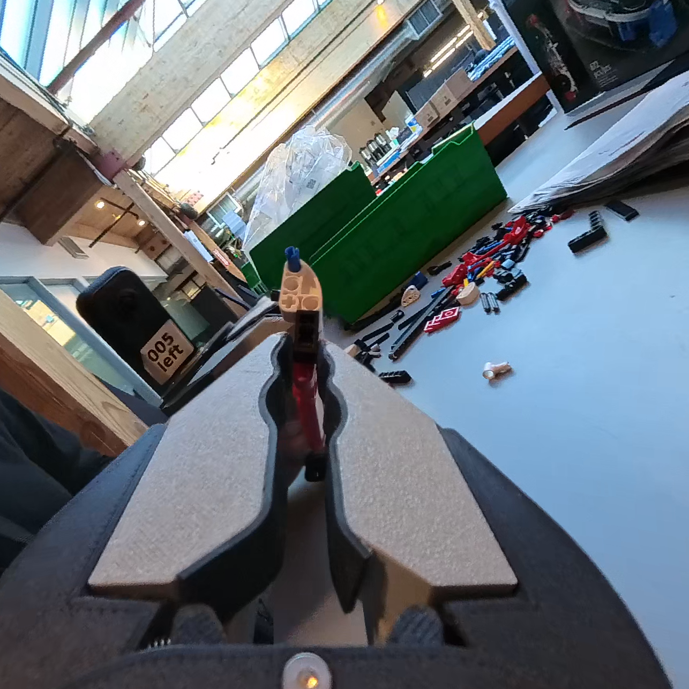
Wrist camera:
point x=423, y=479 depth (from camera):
8.2 centimeters
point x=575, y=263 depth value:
32.8 centimeters
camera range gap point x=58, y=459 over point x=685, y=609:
22.8 centimeters
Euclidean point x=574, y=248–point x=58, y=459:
44.8 centimeters
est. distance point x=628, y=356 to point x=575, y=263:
13.2 centimeters
